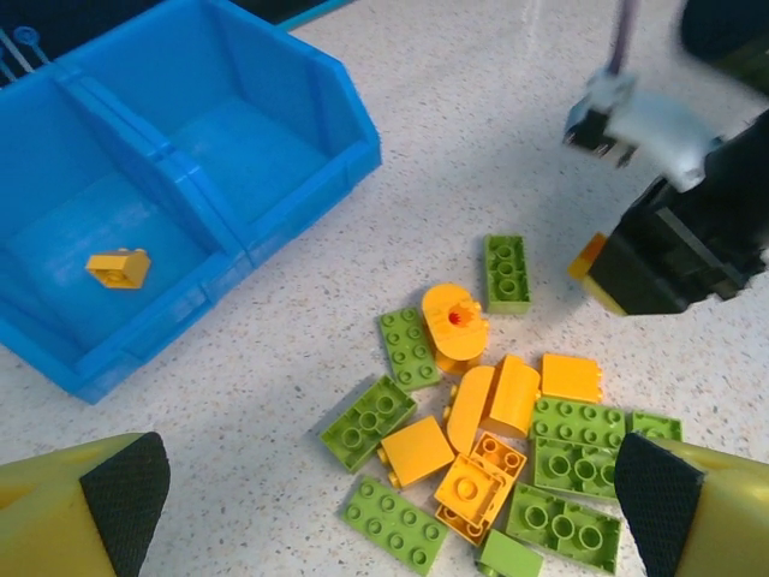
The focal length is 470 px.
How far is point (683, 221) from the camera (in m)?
0.229
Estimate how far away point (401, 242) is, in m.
0.418
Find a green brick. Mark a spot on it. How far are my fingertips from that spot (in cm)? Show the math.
Where the fingertips would meet: at (390, 459), depth ≈ 9.3 cm
Green brick: at (506, 272), depth ≈ 37.9 cm
Forward = object depth - fingertip depth = 37.9 - 9.3 = 28.6 cm
Right of the fingertips ≈ 9.8 cm
Down from the fingertips ≈ -4.7 cm
Distance = √(forward² + right² + down²) = √(28.6² + 9.8² + (-4.7)²) = 30.6 cm
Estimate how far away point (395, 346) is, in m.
0.357
